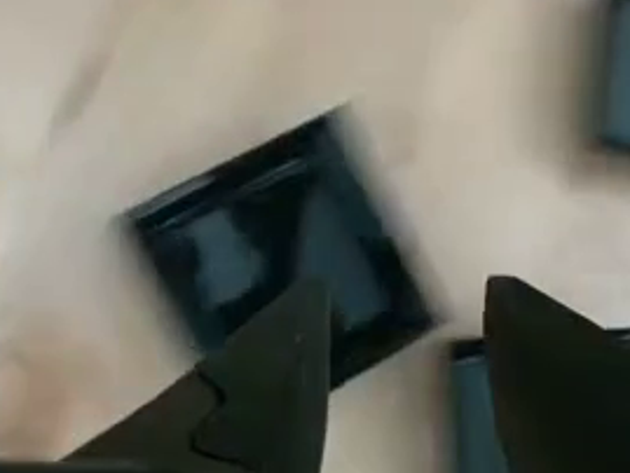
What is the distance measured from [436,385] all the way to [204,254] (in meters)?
0.075

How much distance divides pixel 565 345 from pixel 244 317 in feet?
0.406

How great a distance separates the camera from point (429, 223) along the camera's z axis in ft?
0.714

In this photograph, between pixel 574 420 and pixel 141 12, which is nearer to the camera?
pixel 574 420

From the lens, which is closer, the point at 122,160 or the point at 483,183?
the point at 122,160

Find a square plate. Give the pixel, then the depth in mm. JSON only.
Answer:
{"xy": [277, 247], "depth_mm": 199}

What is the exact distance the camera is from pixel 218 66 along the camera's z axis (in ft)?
0.674

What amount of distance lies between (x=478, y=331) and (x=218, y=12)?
5.59 inches

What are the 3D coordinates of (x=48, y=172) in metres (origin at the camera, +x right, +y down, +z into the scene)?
(-0.069, -0.017, 0.194)

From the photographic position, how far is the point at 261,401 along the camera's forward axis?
70 millimetres

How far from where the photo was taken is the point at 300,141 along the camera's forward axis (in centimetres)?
20.1

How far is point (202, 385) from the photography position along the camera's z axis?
7.2 cm

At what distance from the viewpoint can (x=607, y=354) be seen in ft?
0.261

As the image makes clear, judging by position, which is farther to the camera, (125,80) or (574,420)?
(125,80)

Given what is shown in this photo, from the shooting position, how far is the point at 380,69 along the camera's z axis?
21.7 centimetres

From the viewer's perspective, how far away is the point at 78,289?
0.637 feet

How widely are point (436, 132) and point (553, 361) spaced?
5.90 inches

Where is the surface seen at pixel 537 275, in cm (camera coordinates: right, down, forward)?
(6.6, 1.1, 22.5)
